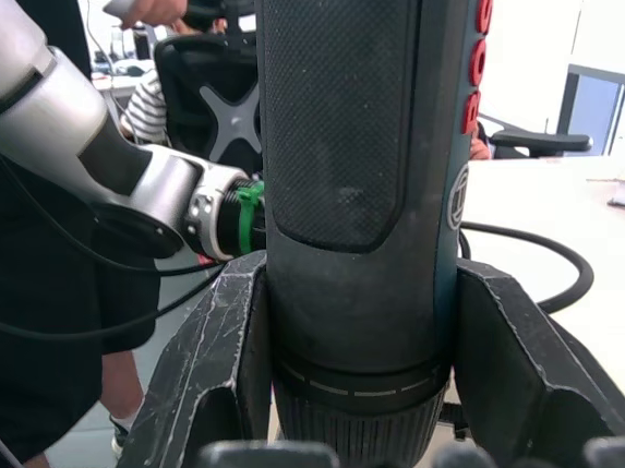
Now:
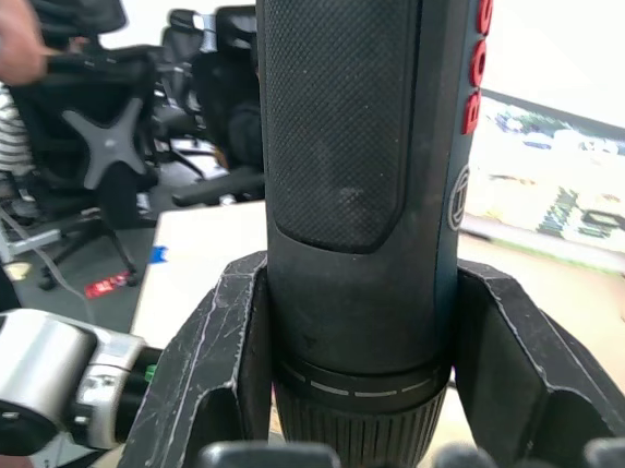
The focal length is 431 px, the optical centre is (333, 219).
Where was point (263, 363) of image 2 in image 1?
on the gripper
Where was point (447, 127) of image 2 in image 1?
on the gripper
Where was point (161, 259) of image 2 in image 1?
hidden
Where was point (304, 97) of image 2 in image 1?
on the gripper
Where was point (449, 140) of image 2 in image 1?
on the gripper
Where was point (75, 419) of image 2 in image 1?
hidden
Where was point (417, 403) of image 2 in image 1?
on the gripper
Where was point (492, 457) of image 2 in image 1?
on the gripper
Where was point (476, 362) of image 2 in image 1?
on the gripper
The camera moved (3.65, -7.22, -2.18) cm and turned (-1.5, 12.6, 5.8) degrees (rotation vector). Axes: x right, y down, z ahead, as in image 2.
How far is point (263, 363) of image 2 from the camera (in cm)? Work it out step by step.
In image 1: it moves with the camera, so can't triangulate
Estimated depth ≈ 7.2 cm
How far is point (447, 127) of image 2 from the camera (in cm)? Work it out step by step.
In image 1: it moves with the camera, so can't triangulate
Estimated depth ≈ 6.2 cm
